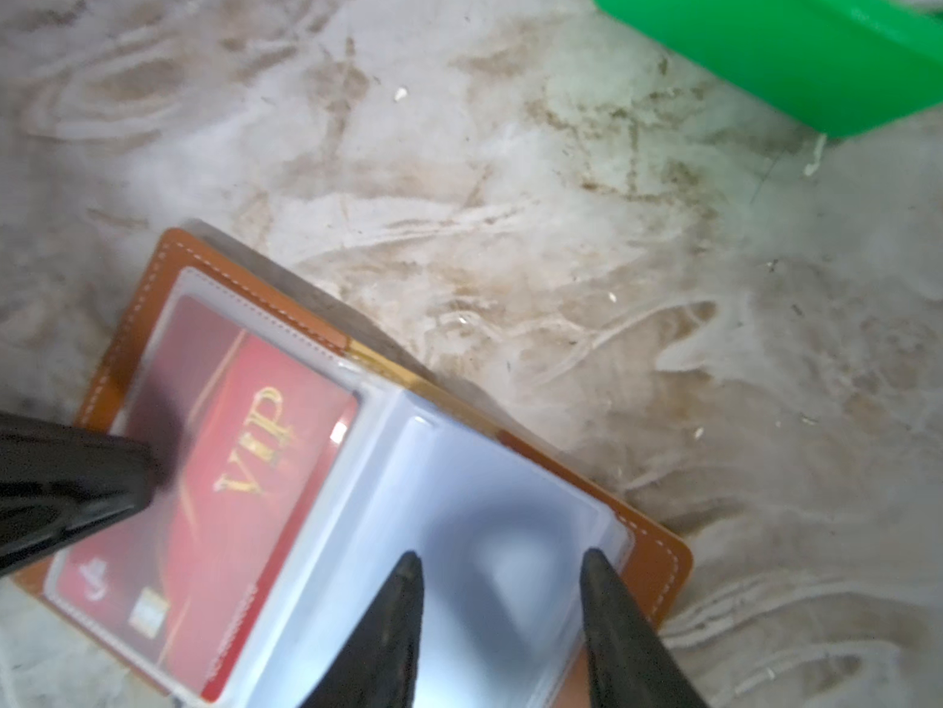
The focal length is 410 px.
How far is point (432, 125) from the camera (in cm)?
10.9
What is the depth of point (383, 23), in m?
0.110
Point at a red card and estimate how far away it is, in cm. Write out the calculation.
Position in the image: (243, 418)
Endpoints: (126, 644), (273, 345)
Span in pixels = √((273 - 126)² + (644 - 345)²) = 333 px
Real span ≈ 8.5 cm
Depth = focal length · real span / span in pixels = 410 · 8.5 / 333 = 10.5 cm
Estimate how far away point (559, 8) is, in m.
0.108
